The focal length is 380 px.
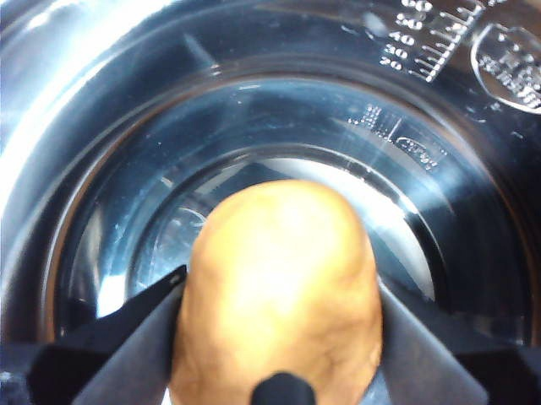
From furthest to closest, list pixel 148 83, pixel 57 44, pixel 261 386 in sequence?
pixel 148 83 > pixel 57 44 > pixel 261 386

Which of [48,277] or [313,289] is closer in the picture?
[313,289]

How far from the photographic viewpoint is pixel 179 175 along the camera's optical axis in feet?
0.539

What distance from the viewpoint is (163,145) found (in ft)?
0.487

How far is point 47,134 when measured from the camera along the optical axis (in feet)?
0.371

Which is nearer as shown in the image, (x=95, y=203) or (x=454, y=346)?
(x=454, y=346)

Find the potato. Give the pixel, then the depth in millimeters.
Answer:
(279, 286), 85 millimeters

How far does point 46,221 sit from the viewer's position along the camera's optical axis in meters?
0.129

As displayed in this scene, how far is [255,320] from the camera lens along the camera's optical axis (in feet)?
0.270

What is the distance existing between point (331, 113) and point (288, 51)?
3.3 centimetres

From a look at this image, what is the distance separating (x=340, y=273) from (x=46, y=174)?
0.096 meters

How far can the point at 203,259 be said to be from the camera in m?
0.096

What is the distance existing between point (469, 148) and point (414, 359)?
0.073 m

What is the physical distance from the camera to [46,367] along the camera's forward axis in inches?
2.42

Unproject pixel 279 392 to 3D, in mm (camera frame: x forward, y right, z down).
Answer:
(73, 0, 37)

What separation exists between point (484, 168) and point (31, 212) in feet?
0.489

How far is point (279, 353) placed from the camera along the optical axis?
0.081 m

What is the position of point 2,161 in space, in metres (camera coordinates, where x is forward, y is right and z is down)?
(0.106, -0.076, -0.011)
